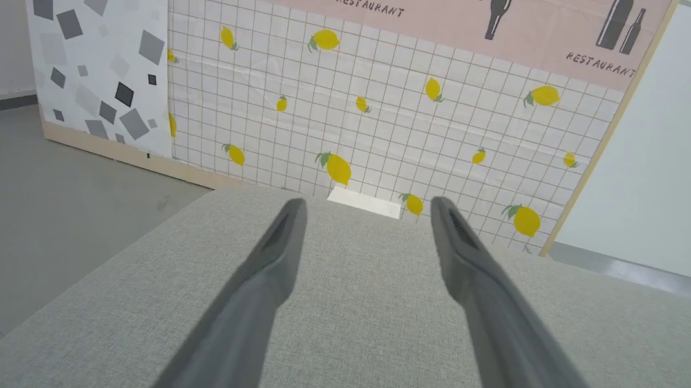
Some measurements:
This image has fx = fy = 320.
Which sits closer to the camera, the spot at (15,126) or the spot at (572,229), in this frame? Should be the spot at (572,229).
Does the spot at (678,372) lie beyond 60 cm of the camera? no
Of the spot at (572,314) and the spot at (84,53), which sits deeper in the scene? It would be the spot at (84,53).
